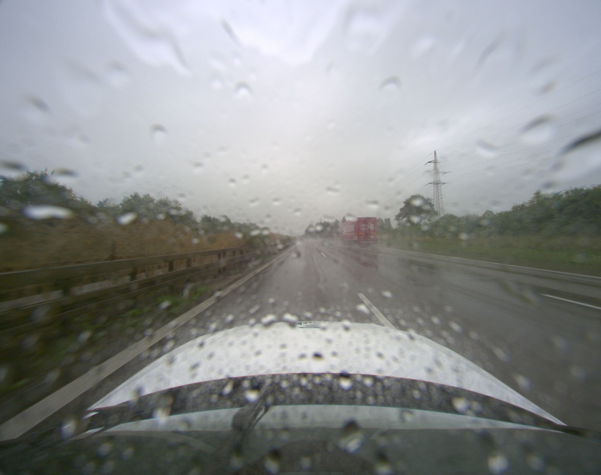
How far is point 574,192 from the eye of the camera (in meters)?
17.0

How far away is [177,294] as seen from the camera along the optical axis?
551cm

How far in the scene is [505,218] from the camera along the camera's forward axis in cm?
2223

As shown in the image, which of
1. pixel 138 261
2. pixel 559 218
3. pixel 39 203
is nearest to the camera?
pixel 138 261

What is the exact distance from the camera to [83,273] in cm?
356

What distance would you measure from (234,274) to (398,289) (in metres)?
6.44

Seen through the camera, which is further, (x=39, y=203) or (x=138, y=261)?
(x=39, y=203)

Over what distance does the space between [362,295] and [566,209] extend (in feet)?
75.7

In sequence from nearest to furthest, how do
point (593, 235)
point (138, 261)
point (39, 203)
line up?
point (138, 261), point (593, 235), point (39, 203)

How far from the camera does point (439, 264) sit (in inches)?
464

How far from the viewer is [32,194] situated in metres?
26.6

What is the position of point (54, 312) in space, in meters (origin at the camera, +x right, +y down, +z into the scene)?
(-3.37, 1.01, 3.03)

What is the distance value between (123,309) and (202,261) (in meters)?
4.56

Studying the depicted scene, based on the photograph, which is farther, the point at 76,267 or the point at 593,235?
the point at 593,235

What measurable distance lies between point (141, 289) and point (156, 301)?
864 millimetres

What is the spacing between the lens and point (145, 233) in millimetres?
6162

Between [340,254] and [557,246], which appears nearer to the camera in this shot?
[557,246]

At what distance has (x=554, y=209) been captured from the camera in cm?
1932

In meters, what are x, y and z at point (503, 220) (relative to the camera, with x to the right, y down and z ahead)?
(19.27, -1.47, 21.80)

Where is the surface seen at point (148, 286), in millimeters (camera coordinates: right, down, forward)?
(-3369, 1070, 4834)

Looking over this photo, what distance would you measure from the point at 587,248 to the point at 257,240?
20.1m

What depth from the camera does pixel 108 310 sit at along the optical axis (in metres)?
4.71

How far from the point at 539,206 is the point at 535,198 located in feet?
2.71
